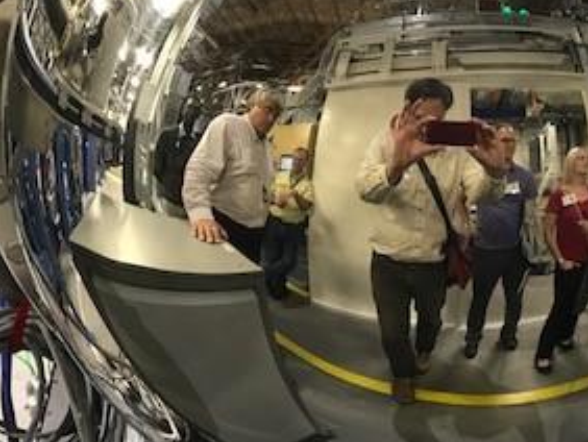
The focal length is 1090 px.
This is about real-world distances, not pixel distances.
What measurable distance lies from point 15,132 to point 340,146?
205 mm

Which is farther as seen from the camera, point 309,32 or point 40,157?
point 40,157

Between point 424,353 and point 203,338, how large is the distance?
4.1 inches

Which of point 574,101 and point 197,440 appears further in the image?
point 197,440

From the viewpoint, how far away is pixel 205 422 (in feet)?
1.82

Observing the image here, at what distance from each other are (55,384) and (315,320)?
0.62 meters

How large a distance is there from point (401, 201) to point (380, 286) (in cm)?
4

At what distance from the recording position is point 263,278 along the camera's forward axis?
1.60 feet

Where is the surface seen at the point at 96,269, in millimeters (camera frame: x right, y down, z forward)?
(-95, 23, 549)

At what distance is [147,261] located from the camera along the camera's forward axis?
20.5 inches

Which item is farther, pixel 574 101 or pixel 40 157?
pixel 40 157

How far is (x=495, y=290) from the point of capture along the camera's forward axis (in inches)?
18.2

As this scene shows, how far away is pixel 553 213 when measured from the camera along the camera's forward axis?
0.45 m

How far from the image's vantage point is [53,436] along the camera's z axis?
2.87 feet

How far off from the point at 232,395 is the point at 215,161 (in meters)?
0.12

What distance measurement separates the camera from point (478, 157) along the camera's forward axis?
445 millimetres

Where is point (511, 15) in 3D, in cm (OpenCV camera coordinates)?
(9, -9, 45)

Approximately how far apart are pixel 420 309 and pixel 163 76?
154 mm

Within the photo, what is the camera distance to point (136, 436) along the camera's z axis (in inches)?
33.9

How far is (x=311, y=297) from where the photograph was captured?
0.48 metres

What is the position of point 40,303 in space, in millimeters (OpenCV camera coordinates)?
(-145, 47, 660)
